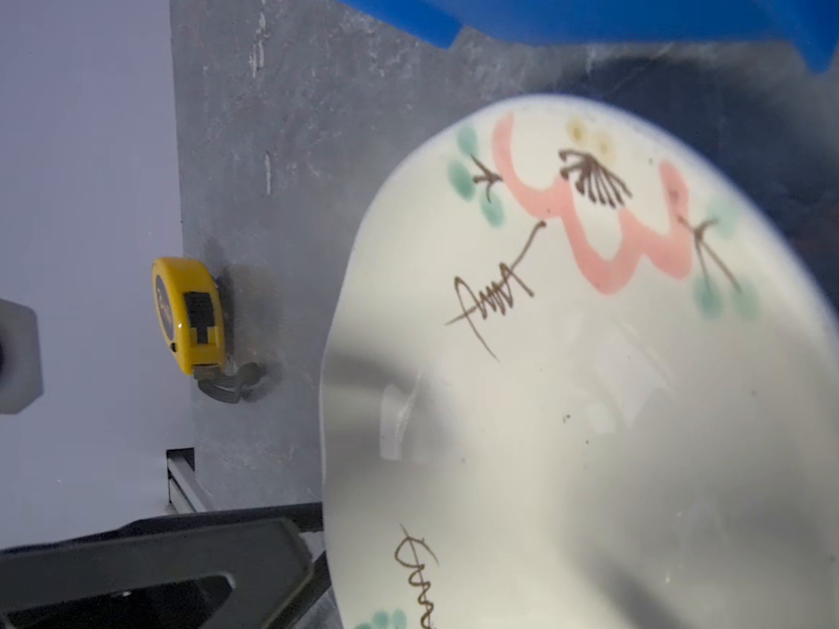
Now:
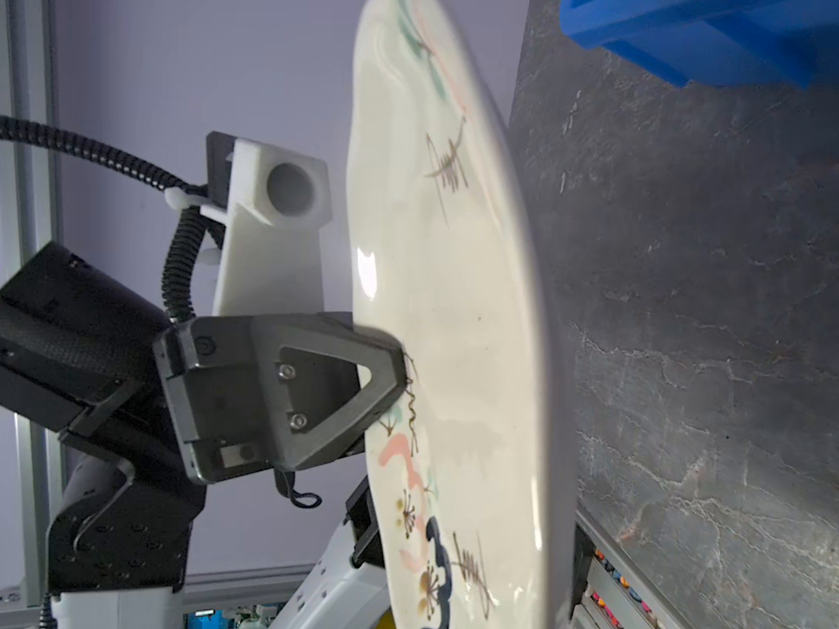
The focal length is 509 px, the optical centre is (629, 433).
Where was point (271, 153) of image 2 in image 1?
moved
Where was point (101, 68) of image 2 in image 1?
out of view
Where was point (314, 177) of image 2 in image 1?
moved
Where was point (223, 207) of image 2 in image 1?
moved
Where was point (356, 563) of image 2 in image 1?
out of view
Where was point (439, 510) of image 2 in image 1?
out of view
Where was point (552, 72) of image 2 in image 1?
out of view
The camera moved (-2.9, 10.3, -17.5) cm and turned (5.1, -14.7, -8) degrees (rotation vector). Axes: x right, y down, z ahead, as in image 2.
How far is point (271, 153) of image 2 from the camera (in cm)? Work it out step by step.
In image 1: it moved, so can't triangulate
Depth ~ 22.8 cm
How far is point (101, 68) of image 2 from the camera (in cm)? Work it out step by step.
In image 1: out of view, so can't triangulate
Depth ~ 45.2 cm
